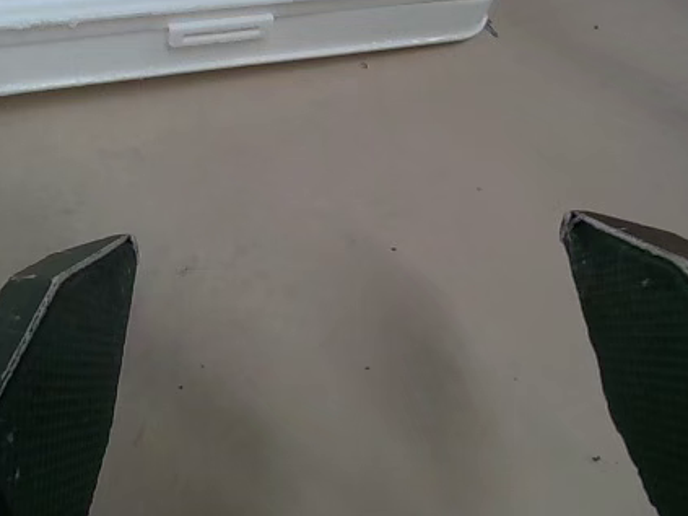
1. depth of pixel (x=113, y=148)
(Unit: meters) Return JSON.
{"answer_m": 0.148}
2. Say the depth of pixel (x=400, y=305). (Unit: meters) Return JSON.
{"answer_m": 0.143}
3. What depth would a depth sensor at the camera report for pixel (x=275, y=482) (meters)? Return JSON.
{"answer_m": 0.115}
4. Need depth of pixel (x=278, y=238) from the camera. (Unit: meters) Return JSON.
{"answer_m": 0.146}
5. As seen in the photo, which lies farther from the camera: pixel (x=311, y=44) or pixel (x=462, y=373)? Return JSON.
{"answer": "pixel (x=311, y=44)"}
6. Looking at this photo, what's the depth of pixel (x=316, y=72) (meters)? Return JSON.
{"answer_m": 0.180}
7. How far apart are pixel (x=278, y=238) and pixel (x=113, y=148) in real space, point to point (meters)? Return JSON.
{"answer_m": 0.045}
